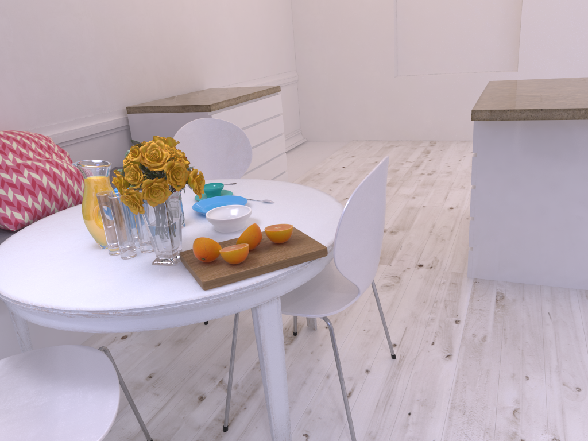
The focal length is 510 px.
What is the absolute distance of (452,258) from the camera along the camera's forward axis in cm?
275

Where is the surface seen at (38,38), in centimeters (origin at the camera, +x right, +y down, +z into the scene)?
(-139, -99, 278)

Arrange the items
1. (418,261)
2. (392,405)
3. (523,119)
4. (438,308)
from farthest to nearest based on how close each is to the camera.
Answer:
(418,261) > (438,308) > (523,119) > (392,405)

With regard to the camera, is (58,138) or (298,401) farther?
(58,138)

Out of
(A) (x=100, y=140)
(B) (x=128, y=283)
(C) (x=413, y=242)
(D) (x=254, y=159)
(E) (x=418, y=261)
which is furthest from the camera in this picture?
(D) (x=254, y=159)

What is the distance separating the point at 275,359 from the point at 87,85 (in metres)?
2.43

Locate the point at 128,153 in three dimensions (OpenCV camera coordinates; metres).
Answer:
(-0.43, -0.18, 1.34)

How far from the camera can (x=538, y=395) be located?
170 cm

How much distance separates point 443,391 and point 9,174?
1997 millimetres

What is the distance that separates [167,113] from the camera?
3.25 meters

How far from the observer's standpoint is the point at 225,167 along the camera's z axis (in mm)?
2639

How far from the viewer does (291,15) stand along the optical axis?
5741 mm

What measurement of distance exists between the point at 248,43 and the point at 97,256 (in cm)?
386

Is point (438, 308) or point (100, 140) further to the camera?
point (100, 140)

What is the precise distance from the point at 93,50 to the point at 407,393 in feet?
8.84

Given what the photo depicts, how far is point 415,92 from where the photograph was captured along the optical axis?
18.1 ft

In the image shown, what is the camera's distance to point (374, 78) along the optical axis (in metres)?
5.63

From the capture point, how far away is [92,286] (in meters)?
1.30

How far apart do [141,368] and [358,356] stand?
0.86m

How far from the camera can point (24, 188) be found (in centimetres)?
224

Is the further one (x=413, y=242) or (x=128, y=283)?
(x=413, y=242)

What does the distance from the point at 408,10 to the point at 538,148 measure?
3.72 m

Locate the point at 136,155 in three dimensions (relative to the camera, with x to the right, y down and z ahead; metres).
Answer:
(-0.39, -0.16, 1.24)
